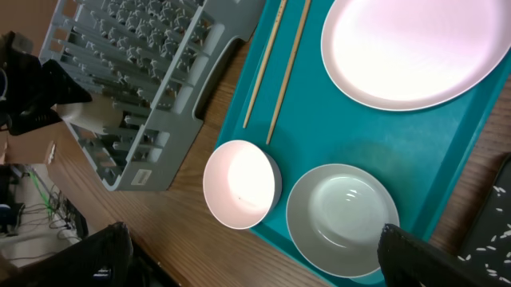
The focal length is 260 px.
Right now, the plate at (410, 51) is 0.307 meters from the gripper tips.
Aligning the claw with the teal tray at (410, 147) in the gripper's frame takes 0.176 meters to the right and 0.054 meters down.
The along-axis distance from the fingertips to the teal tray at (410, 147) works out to 0.191 meters.
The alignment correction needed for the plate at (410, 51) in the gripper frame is 0.181 meters to the right and 0.044 meters up.
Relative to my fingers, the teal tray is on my right.
